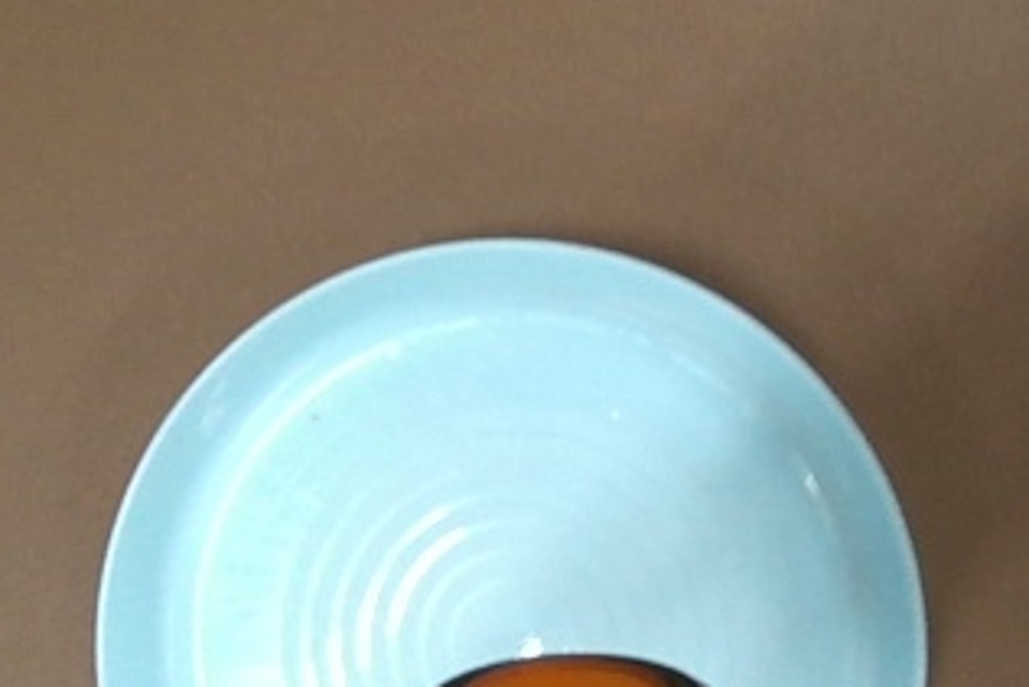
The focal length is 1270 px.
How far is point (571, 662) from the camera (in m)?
0.16
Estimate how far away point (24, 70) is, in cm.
29.0
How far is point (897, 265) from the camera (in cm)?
29.5
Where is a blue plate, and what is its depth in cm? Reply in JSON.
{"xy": [483, 450], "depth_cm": 28.9}
